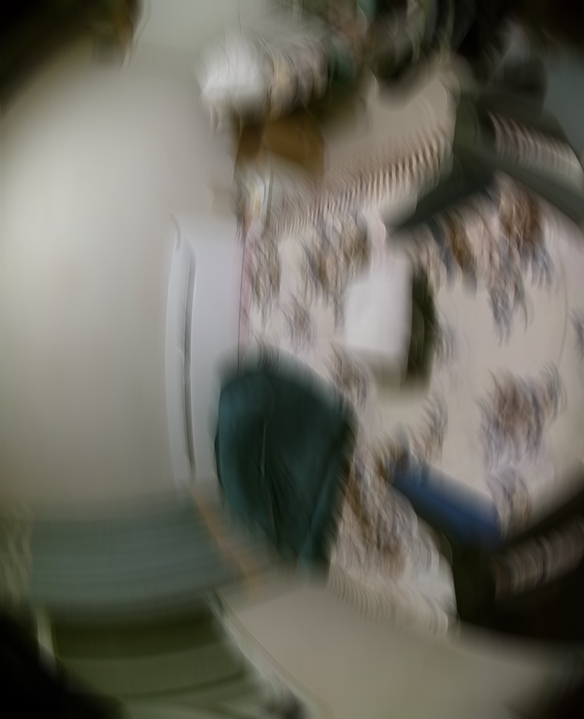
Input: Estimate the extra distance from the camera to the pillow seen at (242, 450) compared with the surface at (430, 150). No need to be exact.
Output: Roughly 0.5 m.
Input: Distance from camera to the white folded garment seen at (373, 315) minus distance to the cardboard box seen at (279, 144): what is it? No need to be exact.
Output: Roughly -0.8 m.
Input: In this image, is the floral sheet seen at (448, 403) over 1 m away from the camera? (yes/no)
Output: No.
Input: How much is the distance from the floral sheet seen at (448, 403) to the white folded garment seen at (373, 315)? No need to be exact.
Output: Roughly 0.3 m.
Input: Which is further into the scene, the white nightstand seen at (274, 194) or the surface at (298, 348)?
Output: The white nightstand seen at (274, 194).
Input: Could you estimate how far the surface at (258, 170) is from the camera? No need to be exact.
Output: Roughly 1.8 m.
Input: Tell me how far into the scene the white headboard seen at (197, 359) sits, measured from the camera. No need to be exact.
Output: Roughly 1.7 m.
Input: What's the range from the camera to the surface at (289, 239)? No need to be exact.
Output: Roughly 1.3 m.
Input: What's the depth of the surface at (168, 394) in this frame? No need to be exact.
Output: Roughly 1.6 m.
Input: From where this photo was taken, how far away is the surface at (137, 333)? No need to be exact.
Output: Roughly 1.5 m.
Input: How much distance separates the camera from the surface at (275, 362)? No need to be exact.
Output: Roughly 1.3 m.
